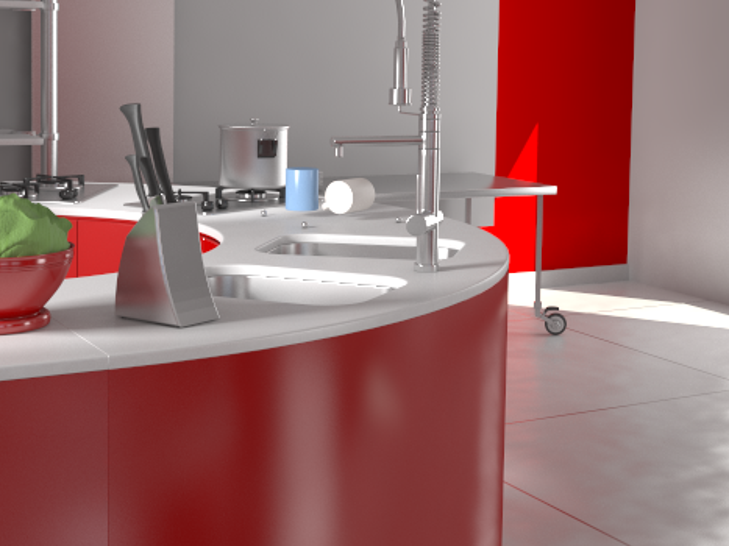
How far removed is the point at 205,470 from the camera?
2035 millimetres

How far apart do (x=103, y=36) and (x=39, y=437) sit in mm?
4173

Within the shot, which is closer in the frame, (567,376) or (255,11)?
(567,376)

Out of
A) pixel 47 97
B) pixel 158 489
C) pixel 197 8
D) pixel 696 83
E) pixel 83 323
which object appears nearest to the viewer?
pixel 158 489

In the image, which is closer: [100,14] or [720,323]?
[100,14]

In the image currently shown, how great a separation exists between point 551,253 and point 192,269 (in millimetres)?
5520

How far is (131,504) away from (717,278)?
5571mm

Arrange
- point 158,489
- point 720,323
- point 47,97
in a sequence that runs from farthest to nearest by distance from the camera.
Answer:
point 720,323
point 47,97
point 158,489

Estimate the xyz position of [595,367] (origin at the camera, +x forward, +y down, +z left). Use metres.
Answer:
(5.68, 0.39, -0.95)

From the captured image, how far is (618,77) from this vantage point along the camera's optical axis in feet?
24.8

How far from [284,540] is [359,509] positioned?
156 millimetres

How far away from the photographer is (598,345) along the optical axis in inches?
240

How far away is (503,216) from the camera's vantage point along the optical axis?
735 centimetres

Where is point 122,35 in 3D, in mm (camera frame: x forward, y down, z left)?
(5884, -1005, 1016)

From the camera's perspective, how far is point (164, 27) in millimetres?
5961

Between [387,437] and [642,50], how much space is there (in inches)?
222

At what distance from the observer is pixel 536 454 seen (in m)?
4.49

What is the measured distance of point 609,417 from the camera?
4.93 metres

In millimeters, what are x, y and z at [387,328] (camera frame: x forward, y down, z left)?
(2246, 88, -39)

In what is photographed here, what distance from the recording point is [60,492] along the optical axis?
1.93m

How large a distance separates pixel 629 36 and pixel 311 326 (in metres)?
5.82

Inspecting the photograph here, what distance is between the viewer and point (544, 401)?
514cm

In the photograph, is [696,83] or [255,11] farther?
[696,83]
